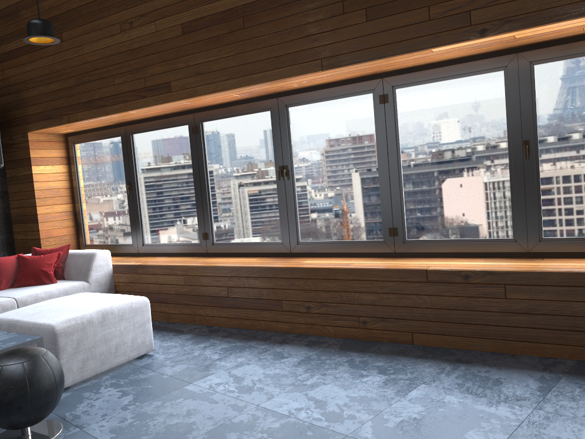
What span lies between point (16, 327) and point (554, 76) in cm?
386

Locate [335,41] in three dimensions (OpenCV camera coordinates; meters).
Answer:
(0.30, -1.25, 3.65)

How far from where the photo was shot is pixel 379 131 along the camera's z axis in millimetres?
4024

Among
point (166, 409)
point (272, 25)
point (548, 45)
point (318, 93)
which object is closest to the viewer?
point (166, 409)

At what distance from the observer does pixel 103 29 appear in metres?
4.84

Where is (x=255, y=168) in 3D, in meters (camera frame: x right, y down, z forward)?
(-0.33, -0.46, 4.69)

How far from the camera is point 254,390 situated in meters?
3.03

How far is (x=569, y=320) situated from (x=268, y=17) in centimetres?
291

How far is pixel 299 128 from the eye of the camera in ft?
14.5

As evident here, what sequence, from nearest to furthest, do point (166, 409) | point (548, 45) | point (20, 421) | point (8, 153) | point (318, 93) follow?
point (20, 421) → point (166, 409) → point (548, 45) → point (318, 93) → point (8, 153)

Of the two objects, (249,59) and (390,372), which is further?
(249,59)

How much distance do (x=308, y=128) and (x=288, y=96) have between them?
0.33 metres

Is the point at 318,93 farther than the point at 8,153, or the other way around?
the point at 8,153

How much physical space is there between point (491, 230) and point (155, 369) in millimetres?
2527

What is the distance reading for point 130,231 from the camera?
5638mm

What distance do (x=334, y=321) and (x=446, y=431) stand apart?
1585 mm

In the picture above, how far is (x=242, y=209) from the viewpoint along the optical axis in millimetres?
4817

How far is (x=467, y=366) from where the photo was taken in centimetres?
312

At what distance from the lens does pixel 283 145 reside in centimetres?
449

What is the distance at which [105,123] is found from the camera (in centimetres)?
544

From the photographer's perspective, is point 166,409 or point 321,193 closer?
point 166,409

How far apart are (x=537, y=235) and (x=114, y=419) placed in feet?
9.44

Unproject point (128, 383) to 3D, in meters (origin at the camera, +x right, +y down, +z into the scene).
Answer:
(-1.05, 1.04, 3.33)
